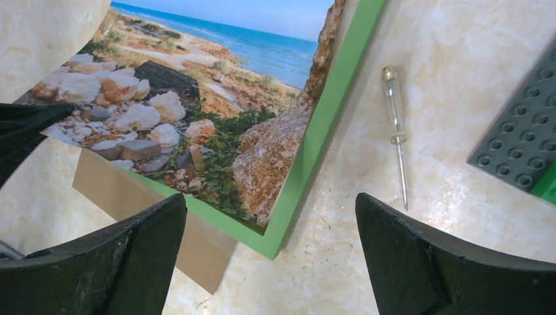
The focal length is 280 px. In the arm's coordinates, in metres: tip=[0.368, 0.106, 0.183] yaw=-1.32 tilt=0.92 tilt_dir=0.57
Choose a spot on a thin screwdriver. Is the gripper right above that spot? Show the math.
Thin screwdriver: at (391, 84)
Spot straight below the gripper: (331, 177)
Gap right in the image ≈ 0.058 m
Gap up in the image ≈ 0.091 m
Image right, in the arm's axes = (cos(yaw), sin(yaw)) = (cos(-1.32), sin(-1.32)) = (0.248, -0.969)
Image up, in the arm's axes = (-sin(yaw), cos(yaw)) = (0.969, 0.248)
Move = gap right * image right + gap up * image up = 0.058 * (0.248, -0.969) + 0.091 * (0.969, 0.248) = (0.103, -0.034) m
New position = tip + move = (0.368, 0.106) + (0.103, -0.034) = (0.471, 0.072) m
Distance to move = sqrt(0.103^2 + (-0.034)^2) = 0.108 m
Lined up (within 0.02 m)? 0.108 >= 0.02, so no
